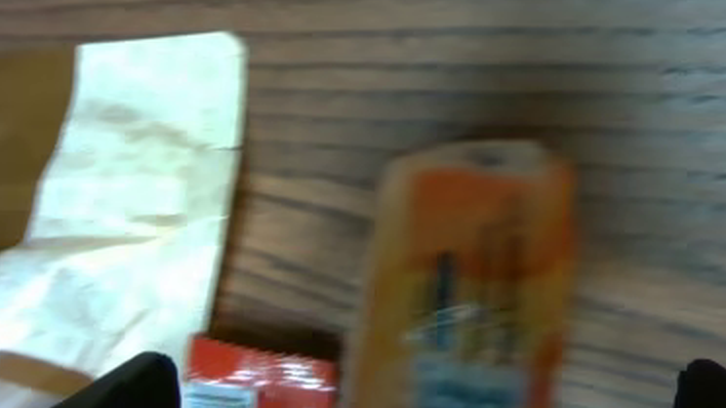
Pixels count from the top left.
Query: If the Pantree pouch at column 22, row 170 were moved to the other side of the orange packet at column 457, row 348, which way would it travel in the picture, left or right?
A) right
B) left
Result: A
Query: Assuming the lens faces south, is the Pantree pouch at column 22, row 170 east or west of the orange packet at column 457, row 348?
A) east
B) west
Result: A
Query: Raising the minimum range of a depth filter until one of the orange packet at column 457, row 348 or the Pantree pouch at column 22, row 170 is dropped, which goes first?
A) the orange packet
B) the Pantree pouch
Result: A
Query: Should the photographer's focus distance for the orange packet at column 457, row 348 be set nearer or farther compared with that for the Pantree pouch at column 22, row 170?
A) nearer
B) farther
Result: A
